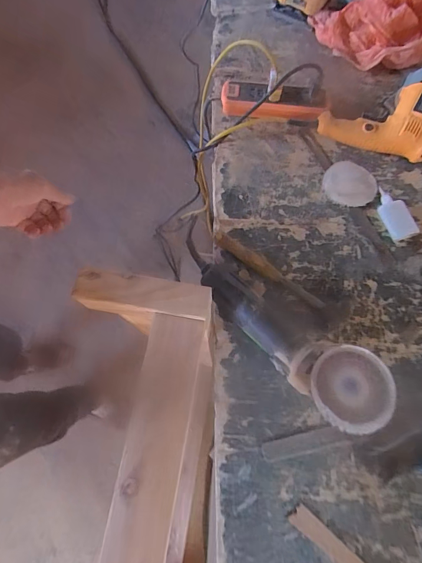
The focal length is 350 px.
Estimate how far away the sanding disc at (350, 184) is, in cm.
62.2
